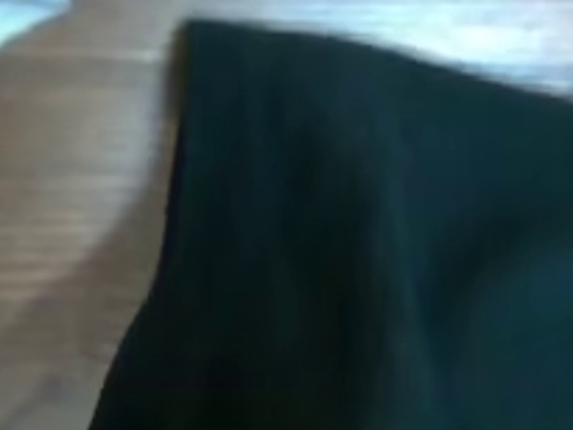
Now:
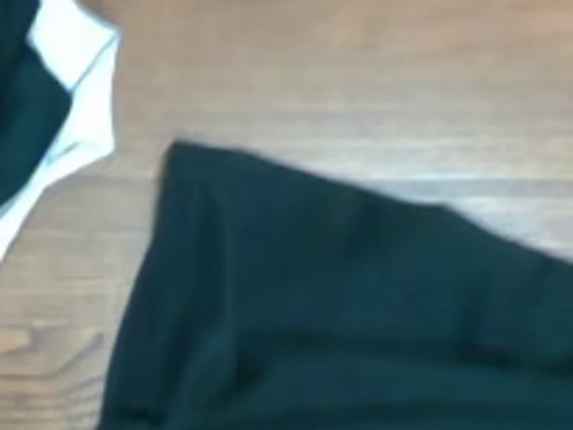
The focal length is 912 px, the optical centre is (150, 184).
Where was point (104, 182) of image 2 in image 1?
[52, 72]
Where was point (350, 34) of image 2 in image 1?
out of view
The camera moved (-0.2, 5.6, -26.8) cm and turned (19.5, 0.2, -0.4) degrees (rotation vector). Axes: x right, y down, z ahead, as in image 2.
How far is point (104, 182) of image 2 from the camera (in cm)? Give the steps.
Match in image 1: (52, 72)
Lens distortion: small
With the camera's turn undone = (52, 72) rotated by (-19.5, -0.2, 0.4) degrees = (47, 385)
Disparity in y = 385 - 182 = 203 px
Pixels from centre = 385 - 184 = 201 px
Depth = (focal length * move down - pixels from centre * move ahead) / disparity = (912 * 5.6 - 201 * (-26.8)) / 203 = (5107.2 - (-5386.8)) / 203 = 10494 / 203 = 51.7 cm
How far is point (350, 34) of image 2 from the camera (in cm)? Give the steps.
Match in image 1: out of view, so can't triangulate
Estimated depth ≈ 54.7 cm
